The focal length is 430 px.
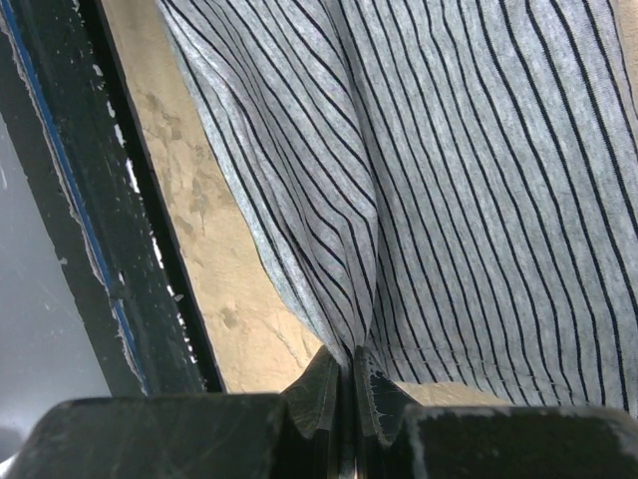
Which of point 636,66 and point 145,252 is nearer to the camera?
point 636,66

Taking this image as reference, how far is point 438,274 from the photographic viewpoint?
0.15m

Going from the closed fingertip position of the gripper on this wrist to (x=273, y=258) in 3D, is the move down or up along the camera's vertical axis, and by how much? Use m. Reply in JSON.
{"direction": "up", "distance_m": 0.032}

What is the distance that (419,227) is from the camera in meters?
0.15

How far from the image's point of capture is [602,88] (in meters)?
0.11

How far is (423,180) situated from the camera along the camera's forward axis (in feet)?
0.48

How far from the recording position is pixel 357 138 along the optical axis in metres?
0.14

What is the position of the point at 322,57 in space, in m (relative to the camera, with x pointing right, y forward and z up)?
(0.001, 0.145, 0.061)

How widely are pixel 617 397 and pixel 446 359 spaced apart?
0.190 ft

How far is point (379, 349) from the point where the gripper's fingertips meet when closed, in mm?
30

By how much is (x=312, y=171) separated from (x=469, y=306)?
0.07 metres

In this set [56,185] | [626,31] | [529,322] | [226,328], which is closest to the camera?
[626,31]

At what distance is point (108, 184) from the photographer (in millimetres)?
265

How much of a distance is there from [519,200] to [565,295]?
0.04 meters

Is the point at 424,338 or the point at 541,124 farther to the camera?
the point at 424,338

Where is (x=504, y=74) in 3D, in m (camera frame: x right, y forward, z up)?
(0.055, 0.123, 0.049)

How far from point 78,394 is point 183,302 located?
19.4 centimetres

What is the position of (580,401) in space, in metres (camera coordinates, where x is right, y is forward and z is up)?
(0.090, 0.140, -0.056)

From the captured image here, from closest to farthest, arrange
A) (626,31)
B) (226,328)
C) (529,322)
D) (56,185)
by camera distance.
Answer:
1. (626,31)
2. (529,322)
3. (226,328)
4. (56,185)

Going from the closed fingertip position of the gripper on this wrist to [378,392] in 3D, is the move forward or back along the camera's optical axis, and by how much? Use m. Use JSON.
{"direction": "back", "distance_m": 0.050}

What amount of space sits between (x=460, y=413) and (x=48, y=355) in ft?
1.45

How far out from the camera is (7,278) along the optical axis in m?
0.39

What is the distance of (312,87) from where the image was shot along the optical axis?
0.481ft

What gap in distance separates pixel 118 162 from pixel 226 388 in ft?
0.49

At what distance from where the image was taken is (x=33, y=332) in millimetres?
394

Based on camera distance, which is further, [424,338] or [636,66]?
[424,338]

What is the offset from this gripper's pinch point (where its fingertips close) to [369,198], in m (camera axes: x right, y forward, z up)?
(0.007, 0.000, 0.052)
